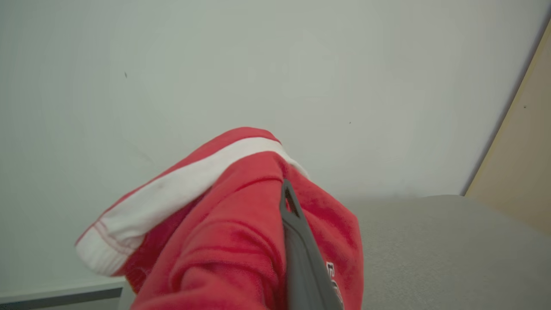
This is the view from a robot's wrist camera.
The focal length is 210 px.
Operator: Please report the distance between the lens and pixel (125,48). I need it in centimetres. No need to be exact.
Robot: around 37 centimetres
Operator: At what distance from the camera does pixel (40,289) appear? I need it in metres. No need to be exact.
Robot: around 0.47 metres
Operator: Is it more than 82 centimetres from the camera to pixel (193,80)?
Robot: nope
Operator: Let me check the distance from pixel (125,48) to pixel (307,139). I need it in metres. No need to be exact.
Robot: around 0.43 metres
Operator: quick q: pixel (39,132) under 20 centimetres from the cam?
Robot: nope
